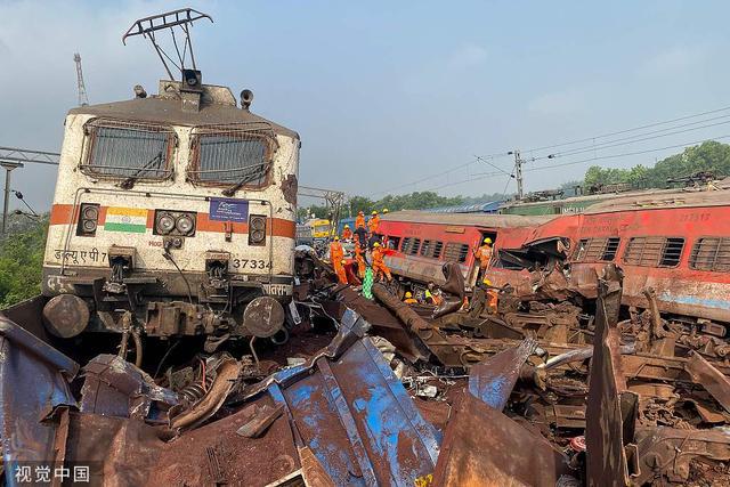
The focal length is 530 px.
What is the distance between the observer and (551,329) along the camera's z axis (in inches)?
287

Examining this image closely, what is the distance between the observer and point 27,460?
256 centimetres

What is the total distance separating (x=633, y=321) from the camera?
8234 millimetres

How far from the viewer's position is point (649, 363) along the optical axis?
5.33m

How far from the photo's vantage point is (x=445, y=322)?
7.37m

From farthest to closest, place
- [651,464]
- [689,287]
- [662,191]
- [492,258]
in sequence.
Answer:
1. [662,191]
2. [492,258]
3. [689,287]
4. [651,464]

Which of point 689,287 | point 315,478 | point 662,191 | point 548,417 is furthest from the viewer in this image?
point 662,191

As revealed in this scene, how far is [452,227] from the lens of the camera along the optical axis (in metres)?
15.5

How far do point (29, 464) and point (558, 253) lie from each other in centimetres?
1086

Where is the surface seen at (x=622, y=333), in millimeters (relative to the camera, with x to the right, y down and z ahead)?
(3622, 1269, 7410)

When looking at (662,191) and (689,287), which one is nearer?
(689,287)

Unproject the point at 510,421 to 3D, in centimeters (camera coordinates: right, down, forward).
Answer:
(84, 103, 305)

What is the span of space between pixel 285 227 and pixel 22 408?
351cm

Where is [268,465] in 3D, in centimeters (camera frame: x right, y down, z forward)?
(-53, 122, 288)

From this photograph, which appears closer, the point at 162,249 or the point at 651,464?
the point at 651,464

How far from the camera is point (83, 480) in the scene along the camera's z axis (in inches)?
106

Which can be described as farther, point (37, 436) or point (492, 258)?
point (492, 258)

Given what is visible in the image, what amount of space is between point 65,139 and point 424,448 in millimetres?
4998

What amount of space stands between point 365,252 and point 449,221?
9.53ft

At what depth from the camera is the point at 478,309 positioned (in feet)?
24.7

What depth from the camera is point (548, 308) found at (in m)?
8.74

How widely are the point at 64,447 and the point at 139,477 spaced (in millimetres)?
409

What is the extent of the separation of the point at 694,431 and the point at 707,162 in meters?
60.2
